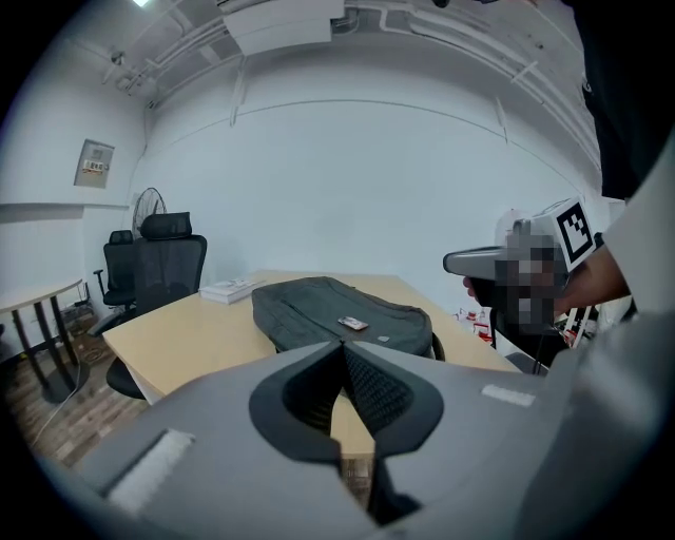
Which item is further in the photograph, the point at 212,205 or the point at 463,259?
the point at 212,205

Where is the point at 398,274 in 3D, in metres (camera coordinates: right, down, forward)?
(0.418, 0.063, 1.085)

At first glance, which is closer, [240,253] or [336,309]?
[336,309]

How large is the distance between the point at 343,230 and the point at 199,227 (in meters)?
1.247

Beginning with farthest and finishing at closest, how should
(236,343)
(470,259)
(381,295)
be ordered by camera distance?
1. (381,295)
2. (236,343)
3. (470,259)

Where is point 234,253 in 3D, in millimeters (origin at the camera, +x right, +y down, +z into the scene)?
(-824, -97, 1126)

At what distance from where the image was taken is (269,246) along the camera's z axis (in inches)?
43.39

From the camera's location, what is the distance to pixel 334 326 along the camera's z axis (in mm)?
347

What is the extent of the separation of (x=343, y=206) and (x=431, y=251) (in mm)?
704

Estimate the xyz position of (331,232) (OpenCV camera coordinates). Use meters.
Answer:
(-0.050, -0.227, 1.063)

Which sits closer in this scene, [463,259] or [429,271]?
[463,259]

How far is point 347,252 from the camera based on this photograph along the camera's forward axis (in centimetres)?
108.0

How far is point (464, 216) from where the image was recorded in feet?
3.247

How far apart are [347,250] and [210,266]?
1175mm

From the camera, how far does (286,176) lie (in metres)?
1.017

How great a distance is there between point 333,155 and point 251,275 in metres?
0.980

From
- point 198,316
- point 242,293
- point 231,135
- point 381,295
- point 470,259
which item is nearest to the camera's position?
point 470,259

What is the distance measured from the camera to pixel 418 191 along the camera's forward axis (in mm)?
985

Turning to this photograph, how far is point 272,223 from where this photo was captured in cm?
107.4

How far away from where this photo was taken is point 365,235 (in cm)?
105.5

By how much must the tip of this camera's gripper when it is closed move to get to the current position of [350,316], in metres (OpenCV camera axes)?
(0.022, 0.079, 0.291)

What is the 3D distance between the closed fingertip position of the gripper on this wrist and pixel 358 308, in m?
0.350

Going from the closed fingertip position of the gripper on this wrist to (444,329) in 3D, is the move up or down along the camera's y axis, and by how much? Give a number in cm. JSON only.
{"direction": "down", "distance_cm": 12.2}

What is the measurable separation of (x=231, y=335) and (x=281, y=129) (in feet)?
4.547

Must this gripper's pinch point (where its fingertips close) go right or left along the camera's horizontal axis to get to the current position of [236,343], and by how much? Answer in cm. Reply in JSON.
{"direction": "left", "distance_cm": 23.7}

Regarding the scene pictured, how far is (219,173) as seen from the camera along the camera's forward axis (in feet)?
3.376

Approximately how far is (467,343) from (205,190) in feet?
6.065
